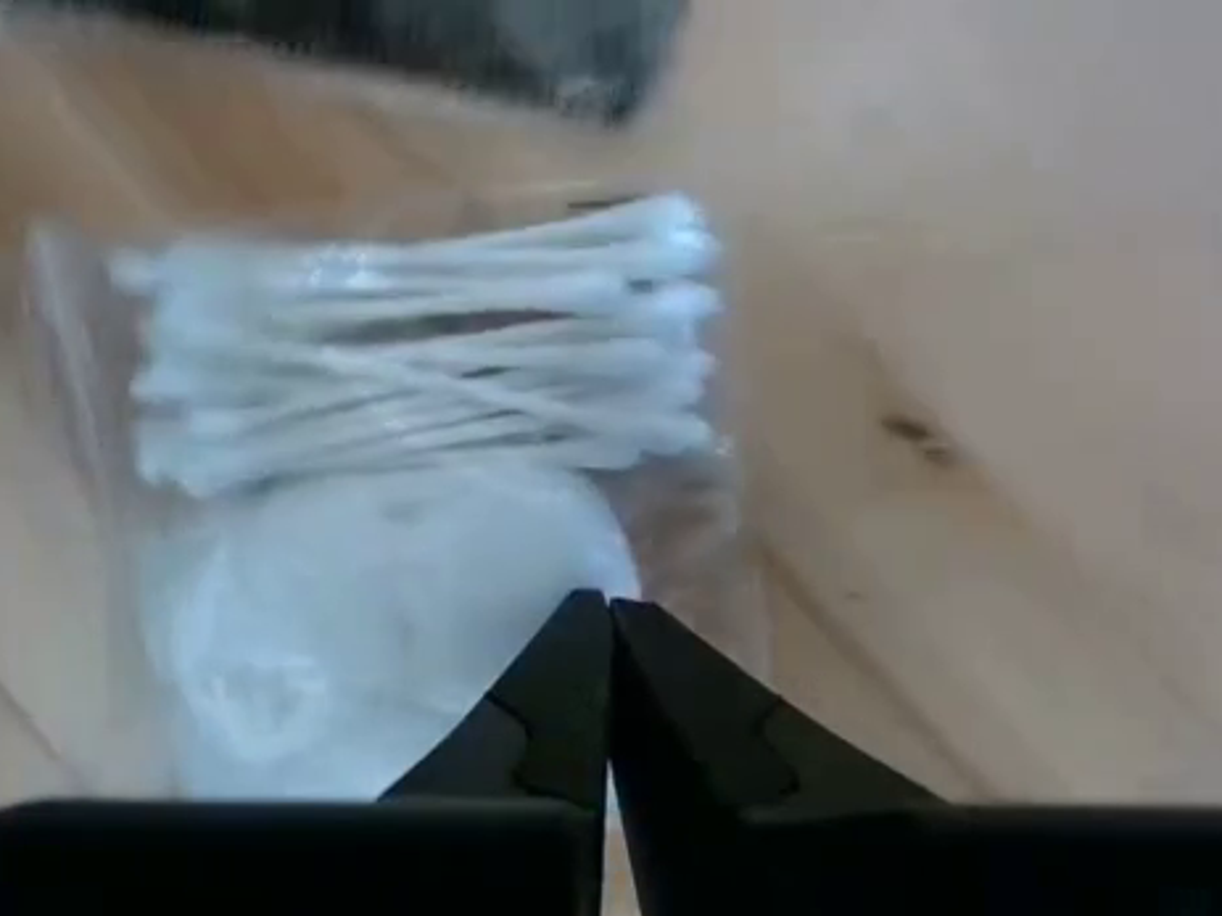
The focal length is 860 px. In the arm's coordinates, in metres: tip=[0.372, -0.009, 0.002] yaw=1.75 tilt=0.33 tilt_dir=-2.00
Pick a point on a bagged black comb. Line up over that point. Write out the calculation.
Bagged black comb: at (563, 54)
Where the gripper would land: (625, 594)
Offset right in the picture ≈ -0.009 m
Offset up in the picture ≈ 0.072 m
Picture right, in the arm's axes = (cos(yaw), sin(yaw)) = (cos(1.75), sin(1.75)) = (-0.178, 0.984)
Picture up, in the arm's axes = (-sin(yaw), cos(yaw)) = (-0.984, -0.178)
Move = offset right × picture right + offset up × picture up = -0.009 × (-0.178, 0.984) + 0.072 × (-0.984, -0.178) = (-0.069, -0.022) m
Goal = tip + move = (0.372, -0.009) + (-0.069, -0.022) = (0.303, -0.031) m
Distance to move = √((-0.069)² + (-0.022)²) = 0.072 m
Lined up to begin with (within 0.02 m)? 0.072 ≥ 0.02, so no
